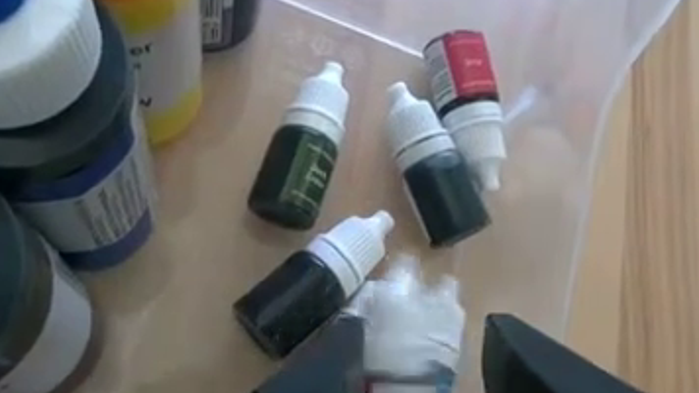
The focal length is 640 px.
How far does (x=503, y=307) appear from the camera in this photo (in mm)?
194

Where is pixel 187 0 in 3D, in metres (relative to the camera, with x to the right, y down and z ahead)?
(-0.032, -0.038, 0.126)

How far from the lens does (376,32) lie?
0.700 feet

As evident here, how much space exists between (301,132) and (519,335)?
0.314 ft

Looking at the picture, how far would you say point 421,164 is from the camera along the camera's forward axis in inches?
7.13

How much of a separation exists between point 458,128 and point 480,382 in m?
0.07

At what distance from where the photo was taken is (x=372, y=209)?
193 mm

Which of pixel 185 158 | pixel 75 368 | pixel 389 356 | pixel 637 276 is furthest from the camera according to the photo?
pixel 637 276

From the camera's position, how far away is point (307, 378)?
0.08 meters

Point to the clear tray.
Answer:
(570, 59)

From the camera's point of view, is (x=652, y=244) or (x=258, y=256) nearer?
(x=258, y=256)

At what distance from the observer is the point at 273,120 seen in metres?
0.19

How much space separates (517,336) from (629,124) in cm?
16.1

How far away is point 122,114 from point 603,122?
0.18m

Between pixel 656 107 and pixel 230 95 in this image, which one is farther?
pixel 656 107

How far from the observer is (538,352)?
0.09 meters

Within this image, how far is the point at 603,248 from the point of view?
0.687ft

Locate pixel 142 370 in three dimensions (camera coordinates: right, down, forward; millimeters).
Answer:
(-54, 45, 162)

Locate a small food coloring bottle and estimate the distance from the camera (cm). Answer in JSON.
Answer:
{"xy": [405, 388], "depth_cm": 16.0}
